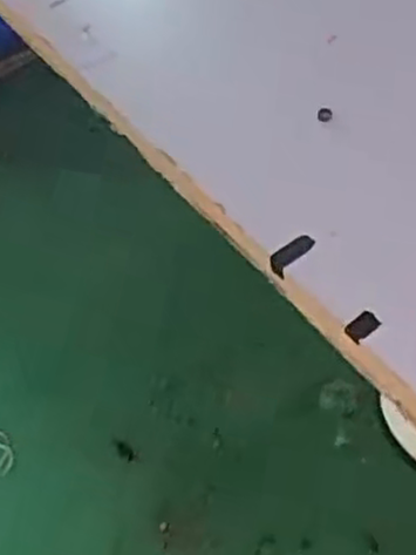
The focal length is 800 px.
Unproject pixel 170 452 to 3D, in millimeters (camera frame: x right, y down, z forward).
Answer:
(-44, 219, 1109)

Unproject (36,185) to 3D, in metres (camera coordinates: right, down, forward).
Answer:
(-0.280, -0.156, 1.354)

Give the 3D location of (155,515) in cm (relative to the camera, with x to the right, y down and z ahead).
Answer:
(-5.9, 28.3, 106.5)

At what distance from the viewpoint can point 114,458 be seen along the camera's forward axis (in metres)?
1.132

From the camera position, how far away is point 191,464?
1095 millimetres

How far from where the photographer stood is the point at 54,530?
115.2cm

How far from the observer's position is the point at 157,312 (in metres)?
1.220

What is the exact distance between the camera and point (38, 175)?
136.6 cm

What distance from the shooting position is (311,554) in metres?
0.978

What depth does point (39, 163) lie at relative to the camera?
1.344 metres

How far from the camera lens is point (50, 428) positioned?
3.959 ft

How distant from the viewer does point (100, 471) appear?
1.145 m

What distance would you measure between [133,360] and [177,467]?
0.182m

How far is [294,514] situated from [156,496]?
0.179 metres
